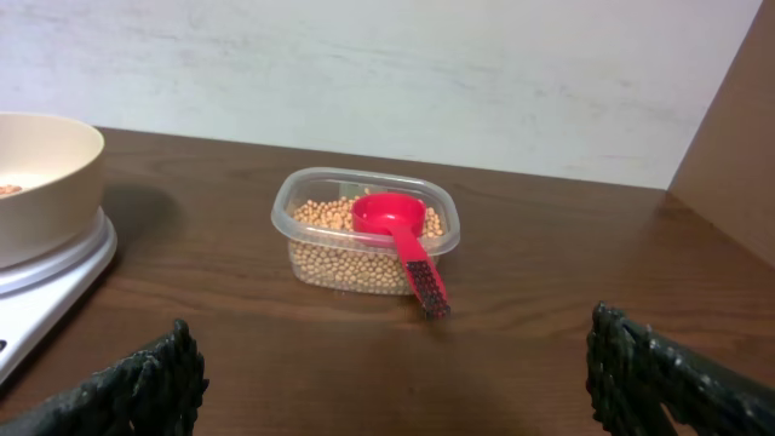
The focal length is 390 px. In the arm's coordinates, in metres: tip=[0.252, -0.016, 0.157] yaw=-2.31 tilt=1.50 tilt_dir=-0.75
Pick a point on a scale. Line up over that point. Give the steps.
Scale: at (44, 284)
Spot straight below the gripper: below the picture
Gap right in the picture ≈ -0.231 m
Gap up in the picture ≈ 0.154 m
Picture right, in the arm's axes = (cos(yaw), sin(yaw)) = (cos(-2.31), sin(-2.31)) = (-0.674, -0.739)
Picture up, in the arm's axes = (-sin(yaw), cos(yaw)) = (0.739, -0.674)
Move = gap right × picture right + gap up × picture up = -0.231 × (-0.674, -0.739) + 0.154 × (0.739, -0.674) = (0.270, 0.067) m
Goal = tip + move = (0.252, -0.016) + (0.270, 0.067) = (0.522, 0.051) m
Length of the move = √(0.270² + 0.067²) = 0.278 m
Already lined up (within 0.02 m)? 0.278 ≥ 0.02, so no
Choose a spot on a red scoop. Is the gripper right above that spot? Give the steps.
Red scoop: at (389, 213)
Spot straight below the gripper: below the picture
Gap right in the picture ≈ 0.015 m
Gap up in the picture ≈ 0.248 m
Picture right, in the arm's axes = (cos(yaw), sin(yaw)) = (cos(-2.31), sin(-2.31)) = (-0.674, -0.739)
Picture up, in the arm's axes = (-sin(yaw), cos(yaw)) = (0.739, -0.674)
Move = gap right × picture right + gap up × picture up = 0.015 × (-0.674, -0.739) + 0.248 × (0.739, -0.674) = (0.173, -0.178) m
Goal = tip + move = (0.252, -0.016) + (0.173, -0.178) = (0.425, -0.194) m
Length of the move = √(0.173² + (-0.178)²) = 0.248 m
Lined up (within 0.02 m)? 0.248 ≥ 0.02, so no
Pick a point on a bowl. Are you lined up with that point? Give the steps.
Bowl: at (52, 145)
Spot straight below the gripper: below the picture
Gap right in the picture ≈ -0.283 m
Gap up in the picture ≈ 0.257 m
Picture right, in the arm's axes = (cos(yaw), sin(yaw)) = (cos(-2.31), sin(-2.31)) = (-0.674, -0.739)
Picture up, in the arm's axes = (-sin(yaw), cos(yaw)) = (0.739, -0.674)
Move = gap right × picture right + gap up × picture up = -0.283 × (-0.674, -0.739) + 0.257 × (0.739, -0.674) = (0.381, 0.036) m
Goal = tip + move = (0.252, -0.016) + (0.381, 0.036) = (0.633, 0.020) m
Length of the move = √(0.381² + 0.036²) = 0.383 m
Lined up (within 0.02 m)? 0.383 ≥ 0.02, so no
